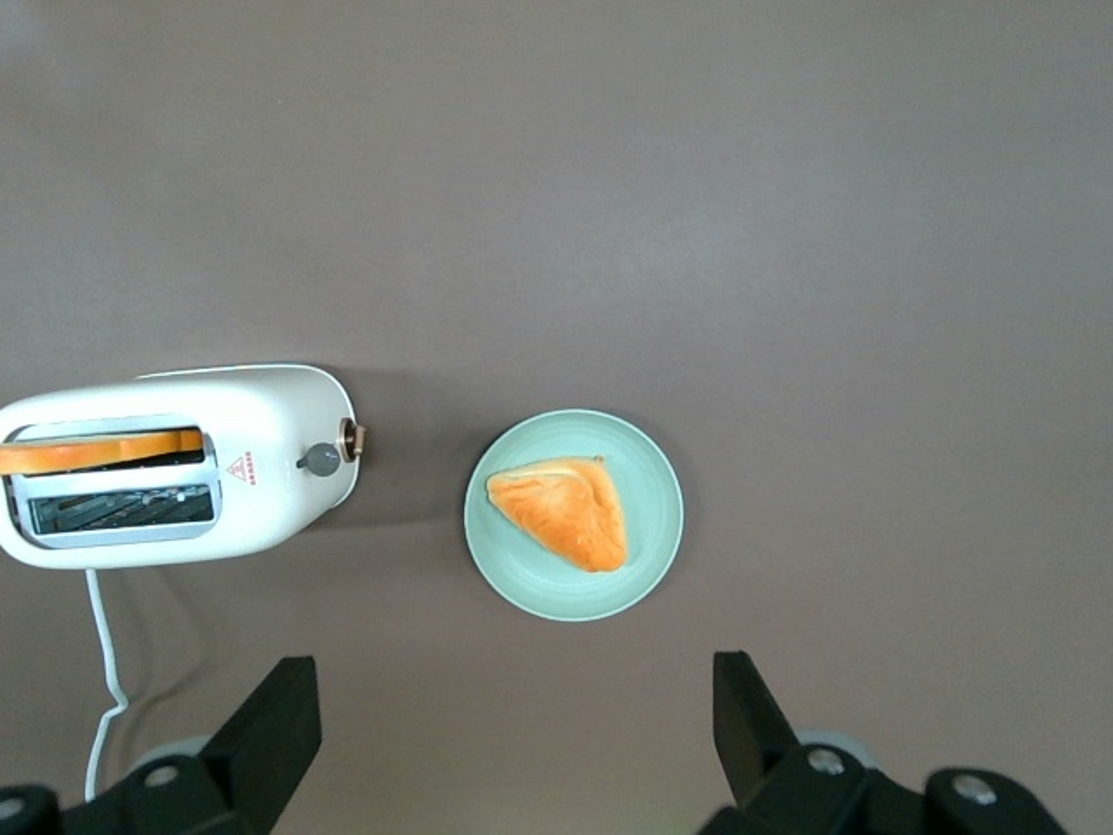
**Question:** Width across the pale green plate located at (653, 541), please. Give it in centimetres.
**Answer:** About 20.2 cm

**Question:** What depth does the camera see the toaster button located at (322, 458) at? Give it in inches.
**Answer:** About 19.0 in

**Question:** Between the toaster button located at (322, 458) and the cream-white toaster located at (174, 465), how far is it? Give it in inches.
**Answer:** About 4.1 in

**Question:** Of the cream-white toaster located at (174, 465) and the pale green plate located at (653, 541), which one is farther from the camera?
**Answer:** The pale green plate

